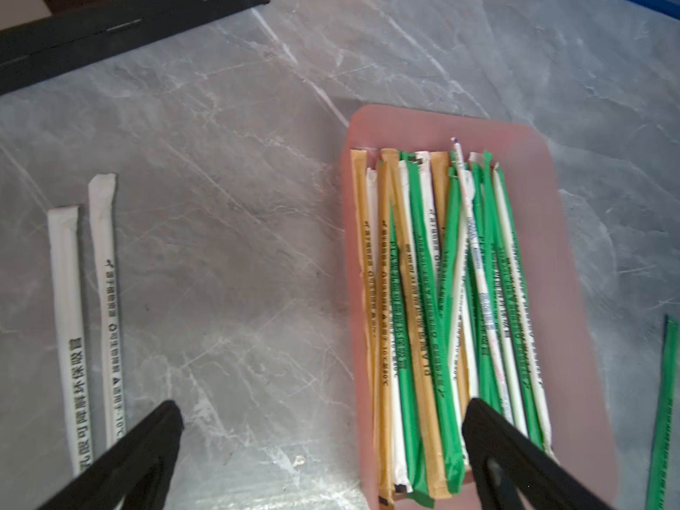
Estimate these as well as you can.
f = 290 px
Query: To aim at the white straw seen at <62, 217>, where should the TCP go, across and up or down? Answer in centimeters. No need to be exact.
Result: 16cm to the left and 2cm up should do it.
Query: how far is the white straw seen at <62, 217> in front of gripper along the direction its pointing
Answer in centimeters. No need to be exact.
Result: 11cm from the fingertips.
